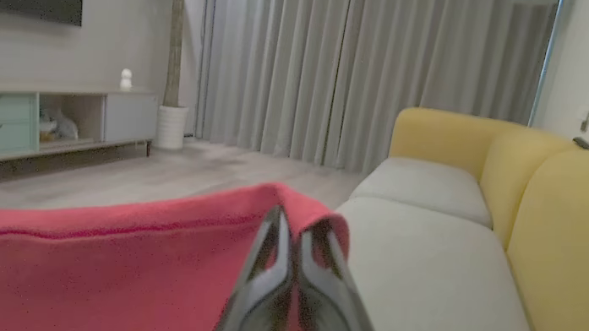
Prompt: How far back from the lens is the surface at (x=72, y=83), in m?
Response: 2.77

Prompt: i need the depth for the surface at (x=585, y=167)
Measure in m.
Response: 1.02

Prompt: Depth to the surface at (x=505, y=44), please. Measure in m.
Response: 3.21

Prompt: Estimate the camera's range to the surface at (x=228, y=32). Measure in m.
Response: 3.98

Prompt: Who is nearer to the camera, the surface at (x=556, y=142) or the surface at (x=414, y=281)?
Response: surface at (x=414, y=281)

